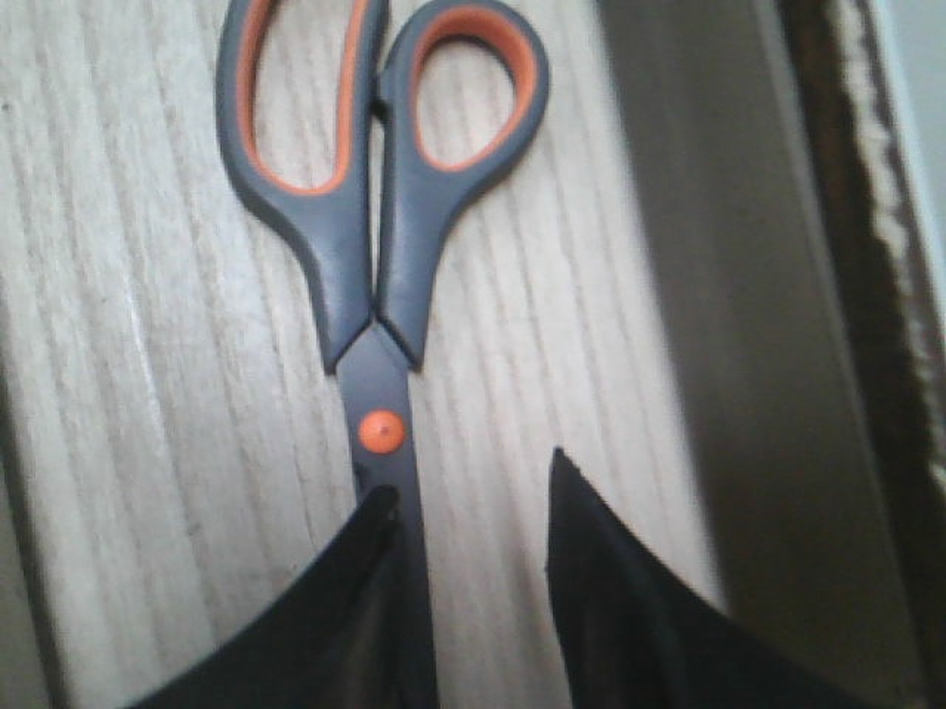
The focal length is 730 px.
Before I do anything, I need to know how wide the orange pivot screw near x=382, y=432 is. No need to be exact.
1 centimetre
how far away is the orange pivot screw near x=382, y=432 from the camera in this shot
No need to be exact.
16 centimetres
